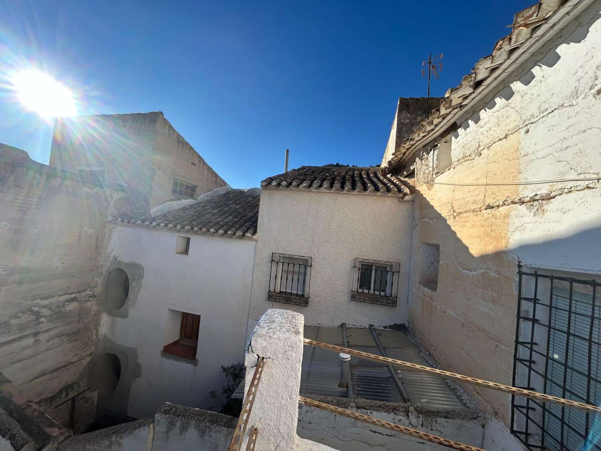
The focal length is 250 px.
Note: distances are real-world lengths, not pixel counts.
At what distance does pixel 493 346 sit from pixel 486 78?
10.5 ft

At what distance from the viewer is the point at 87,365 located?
23.5ft

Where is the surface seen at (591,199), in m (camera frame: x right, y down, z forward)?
(2.28, -0.20, 1.98)

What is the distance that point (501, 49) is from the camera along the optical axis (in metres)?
2.60

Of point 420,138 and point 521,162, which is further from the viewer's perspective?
point 420,138

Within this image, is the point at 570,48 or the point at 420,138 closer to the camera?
the point at 570,48

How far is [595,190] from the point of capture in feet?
6.43

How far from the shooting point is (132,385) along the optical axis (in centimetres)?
697

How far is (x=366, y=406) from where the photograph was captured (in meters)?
3.21

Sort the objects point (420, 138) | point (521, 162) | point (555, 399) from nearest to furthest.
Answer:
1. point (555, 399)
2. point (521, 162)
3. point (420, 138)

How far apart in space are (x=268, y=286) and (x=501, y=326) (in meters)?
4.60

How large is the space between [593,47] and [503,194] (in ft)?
4.61

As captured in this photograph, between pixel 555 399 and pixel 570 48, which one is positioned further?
pixel 570 48

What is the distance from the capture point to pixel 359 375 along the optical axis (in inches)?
156

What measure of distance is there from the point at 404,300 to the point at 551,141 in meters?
4.25

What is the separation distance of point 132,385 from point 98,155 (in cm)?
791

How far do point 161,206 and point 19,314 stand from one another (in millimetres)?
4391

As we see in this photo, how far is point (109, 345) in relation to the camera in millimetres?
7344

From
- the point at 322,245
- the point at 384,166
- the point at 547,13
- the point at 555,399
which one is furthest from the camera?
the point at 384,166

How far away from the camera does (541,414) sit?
2.44 meters

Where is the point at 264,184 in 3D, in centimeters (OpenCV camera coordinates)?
(-88, -101, 618)

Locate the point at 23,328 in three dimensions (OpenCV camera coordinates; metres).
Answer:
(-6.36, 2.35, 5.81)

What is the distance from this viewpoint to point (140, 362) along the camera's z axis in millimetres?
6965
